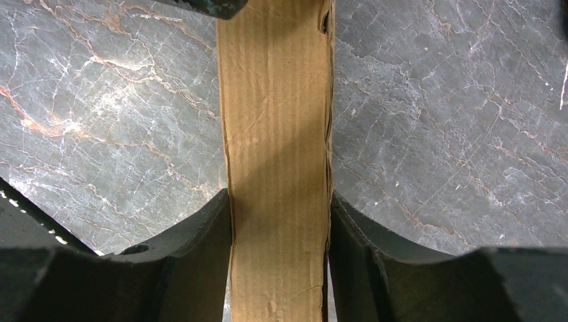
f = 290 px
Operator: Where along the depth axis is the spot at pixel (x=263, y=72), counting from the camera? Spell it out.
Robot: twelve centimetres
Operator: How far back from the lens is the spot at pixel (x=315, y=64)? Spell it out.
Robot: twelve centimetres
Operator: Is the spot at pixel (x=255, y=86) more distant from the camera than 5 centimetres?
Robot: yes
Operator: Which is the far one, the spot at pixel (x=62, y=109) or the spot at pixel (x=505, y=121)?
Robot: the spot at pixel (x=505, y=121)
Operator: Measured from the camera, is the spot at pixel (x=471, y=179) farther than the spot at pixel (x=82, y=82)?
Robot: yes
